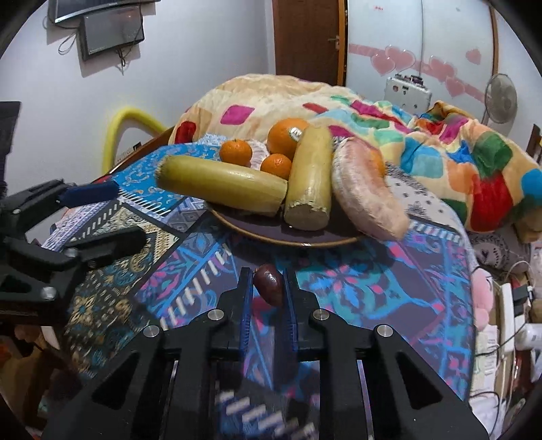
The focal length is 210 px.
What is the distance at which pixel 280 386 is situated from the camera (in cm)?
9.2

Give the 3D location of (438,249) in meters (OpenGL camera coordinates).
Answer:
(0.167, -0.024, -0.150)

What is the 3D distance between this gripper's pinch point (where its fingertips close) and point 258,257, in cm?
3.6

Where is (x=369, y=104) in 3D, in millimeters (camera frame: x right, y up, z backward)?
(463, 530, -731)

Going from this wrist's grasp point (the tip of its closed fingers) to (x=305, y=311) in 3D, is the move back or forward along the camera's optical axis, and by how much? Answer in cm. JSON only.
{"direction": "back", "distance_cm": 4.7}

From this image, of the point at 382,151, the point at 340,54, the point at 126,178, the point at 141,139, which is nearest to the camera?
the point at 126,178

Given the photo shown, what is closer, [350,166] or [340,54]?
[350,166]

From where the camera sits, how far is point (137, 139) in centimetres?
108.5

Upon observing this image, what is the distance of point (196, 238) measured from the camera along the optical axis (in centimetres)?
17.9

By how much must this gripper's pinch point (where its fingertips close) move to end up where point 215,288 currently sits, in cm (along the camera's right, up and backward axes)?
(-3.7, -0.9, -1.4)

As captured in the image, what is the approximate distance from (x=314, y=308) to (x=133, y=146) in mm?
1419

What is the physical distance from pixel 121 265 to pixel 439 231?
32.0cm

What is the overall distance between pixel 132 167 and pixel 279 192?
0.962 ft

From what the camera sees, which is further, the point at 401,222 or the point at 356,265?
the point at 356,265

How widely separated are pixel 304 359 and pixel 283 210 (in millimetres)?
115

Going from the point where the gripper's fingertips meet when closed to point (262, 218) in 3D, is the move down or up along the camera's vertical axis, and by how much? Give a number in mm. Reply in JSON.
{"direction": "up", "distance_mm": 42}

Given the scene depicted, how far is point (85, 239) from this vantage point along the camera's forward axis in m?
0.080

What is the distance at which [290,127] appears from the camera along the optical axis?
0.720 feet

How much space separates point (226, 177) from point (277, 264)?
0.255 ft

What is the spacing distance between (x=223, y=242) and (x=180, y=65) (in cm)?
160.7

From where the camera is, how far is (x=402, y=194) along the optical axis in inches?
8.03

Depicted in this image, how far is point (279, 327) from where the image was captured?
0.396 ft

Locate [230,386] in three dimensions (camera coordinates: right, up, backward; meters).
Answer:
(-0.019, -0.092, -0.092)

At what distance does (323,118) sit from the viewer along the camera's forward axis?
1.317ft

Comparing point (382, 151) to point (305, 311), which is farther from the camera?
point (382, 151)

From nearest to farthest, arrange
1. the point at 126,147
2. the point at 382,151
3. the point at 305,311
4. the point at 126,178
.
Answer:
the point at 305,311, the point at 126,178, the point at 382,151, the point at 126,147

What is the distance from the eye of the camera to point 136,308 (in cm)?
12.8
